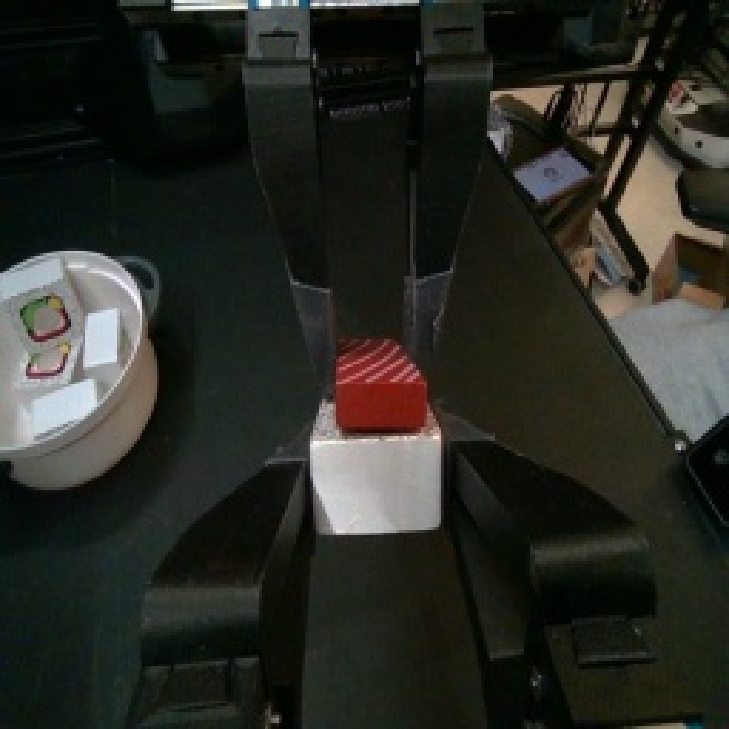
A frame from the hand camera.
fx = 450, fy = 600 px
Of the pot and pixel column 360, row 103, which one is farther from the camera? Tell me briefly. Pixel column 360, row 103 is further away.
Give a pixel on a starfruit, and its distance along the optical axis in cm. I can't find the starfruit in this picture.
